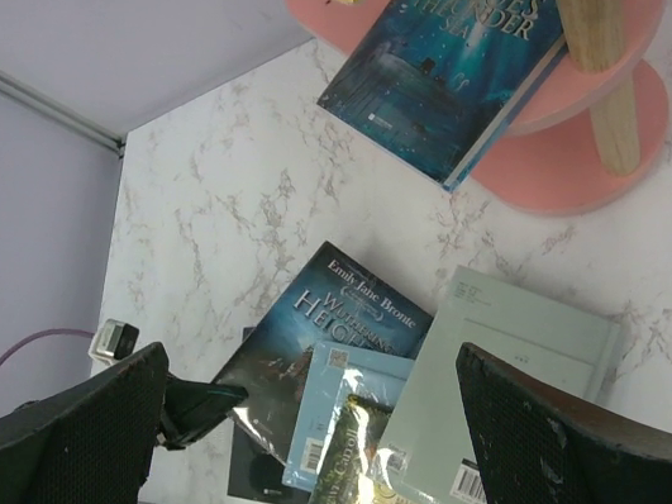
- lateral move to align with the dark blue book at (460,51) (centimeters): right: 10.7
- fingertips → the grey book at (563,345) (centimeters): 37.8
- end effector lateral offset to the teal book at (341,370) (centimeters): right: 3.1
- camera depth of the teal book at (341,370) (centimeters): 52.6
- the dark blue book at (460,51) depth estimate (centimeters): 35.1
